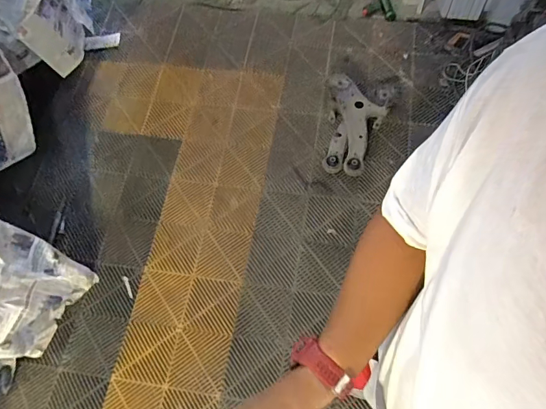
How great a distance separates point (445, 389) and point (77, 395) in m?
1.507

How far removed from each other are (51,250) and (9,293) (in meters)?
0.209

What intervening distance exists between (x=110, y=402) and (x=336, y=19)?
198.5 cm

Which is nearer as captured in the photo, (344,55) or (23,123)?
(23,123)

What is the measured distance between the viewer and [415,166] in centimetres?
42.6

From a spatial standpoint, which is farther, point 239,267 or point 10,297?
point 239,267

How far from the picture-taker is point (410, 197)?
1.410 feet

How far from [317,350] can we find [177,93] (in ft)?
6.090

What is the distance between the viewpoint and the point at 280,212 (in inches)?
67.80

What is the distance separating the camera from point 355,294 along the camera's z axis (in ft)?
1.486

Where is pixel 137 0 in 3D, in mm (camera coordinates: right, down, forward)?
(-766, -1155, 2407)

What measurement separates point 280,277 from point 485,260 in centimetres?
135.1

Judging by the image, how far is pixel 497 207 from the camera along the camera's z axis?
10.79 inches

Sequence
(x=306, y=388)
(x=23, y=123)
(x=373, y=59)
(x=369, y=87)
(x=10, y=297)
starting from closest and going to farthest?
(x=306, y=388), (x=10, y=297), (x=23, y=123), (x=369, y=87), (x=373, y=59)

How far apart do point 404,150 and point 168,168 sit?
1038 mm

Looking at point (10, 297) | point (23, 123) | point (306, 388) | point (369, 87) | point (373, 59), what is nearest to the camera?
point (306, 388)

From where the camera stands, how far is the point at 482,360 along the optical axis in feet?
0.983

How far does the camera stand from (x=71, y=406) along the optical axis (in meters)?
1.487

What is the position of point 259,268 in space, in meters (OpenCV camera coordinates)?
(-0.051, 0.249, 1.644)

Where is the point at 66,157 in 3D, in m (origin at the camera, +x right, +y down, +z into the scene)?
(-0.875, -0.201, 1.818)

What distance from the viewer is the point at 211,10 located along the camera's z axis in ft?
7.096

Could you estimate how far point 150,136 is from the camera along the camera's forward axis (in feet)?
6.374

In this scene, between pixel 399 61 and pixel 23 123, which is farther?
pixel 399 61
